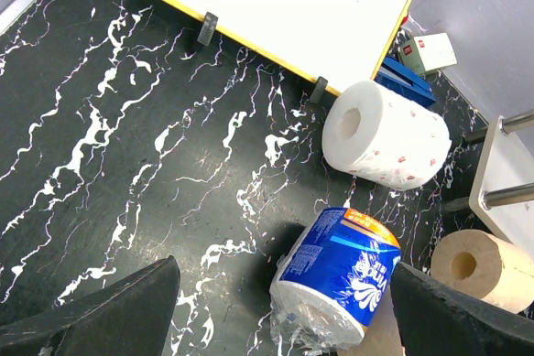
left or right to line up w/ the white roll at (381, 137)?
Pretty sure it's right.
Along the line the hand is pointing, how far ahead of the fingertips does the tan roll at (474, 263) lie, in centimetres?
Around 19.7 cm forward.
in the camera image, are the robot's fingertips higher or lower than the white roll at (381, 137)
The robot's fingertips are lower in the camera image.
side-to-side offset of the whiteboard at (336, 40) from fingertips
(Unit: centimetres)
Close to 5.9 cm right.
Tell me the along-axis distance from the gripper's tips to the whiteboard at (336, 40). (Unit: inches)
The whiteboard at (336, 40): 14.2 in.
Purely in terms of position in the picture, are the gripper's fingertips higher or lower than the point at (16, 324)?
In the picture, the gripper's fingertips appear higher than the point at (16, 324).
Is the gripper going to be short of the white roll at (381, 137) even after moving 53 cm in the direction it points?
No
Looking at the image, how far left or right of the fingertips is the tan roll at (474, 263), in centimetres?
Probably 26.3 cm right.
